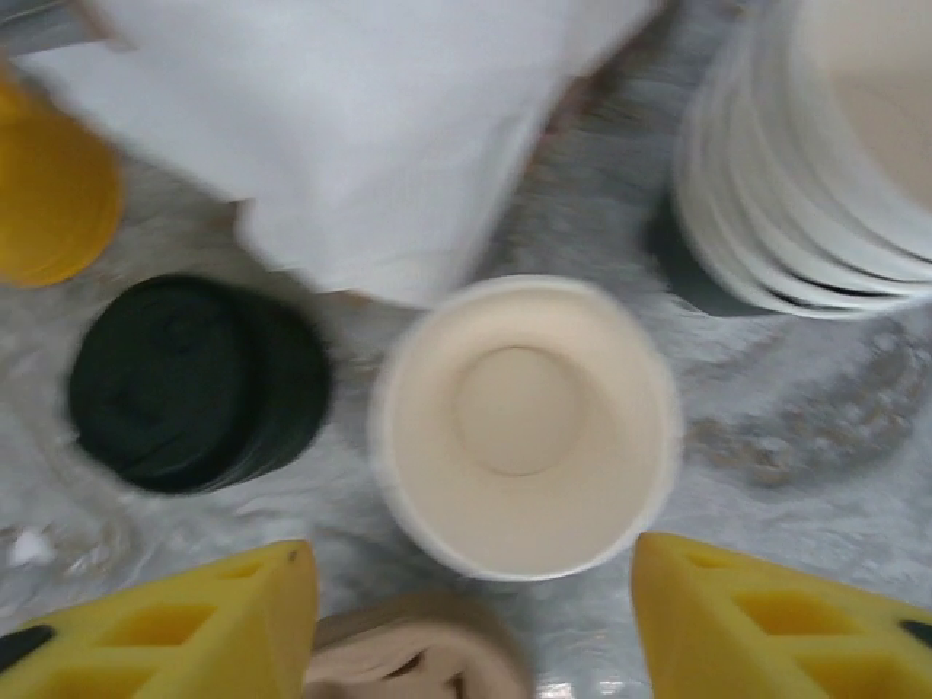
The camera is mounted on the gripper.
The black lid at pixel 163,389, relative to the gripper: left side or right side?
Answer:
Left.
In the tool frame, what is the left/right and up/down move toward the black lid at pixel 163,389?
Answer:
Left by 12.0 cm and down by 3.7 cm.
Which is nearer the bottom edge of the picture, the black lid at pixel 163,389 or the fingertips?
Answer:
The fingertips.
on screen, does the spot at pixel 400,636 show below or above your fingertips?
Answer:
Below.
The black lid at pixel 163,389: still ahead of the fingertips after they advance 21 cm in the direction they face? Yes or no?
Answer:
No.
